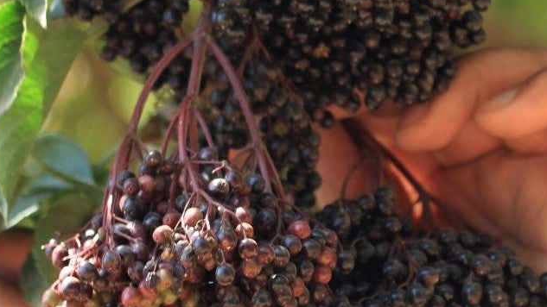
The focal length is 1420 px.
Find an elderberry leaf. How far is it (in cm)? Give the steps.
Pixel: (29, 103)
Edge pixels: (0, 191), (60, 30)
Apparent size = √((60 - 0)² + (191 - 30)²) = 172 px
True size ≈ 4.9 cm
Distance from the camera = focal length · true size / apparent size = 1420 · 4.9 / 172 = 40.5 cm
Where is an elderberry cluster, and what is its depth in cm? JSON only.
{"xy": [199, 284], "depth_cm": 36.8}
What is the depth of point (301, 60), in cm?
41.6
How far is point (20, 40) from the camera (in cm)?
40.8
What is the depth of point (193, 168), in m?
0.378
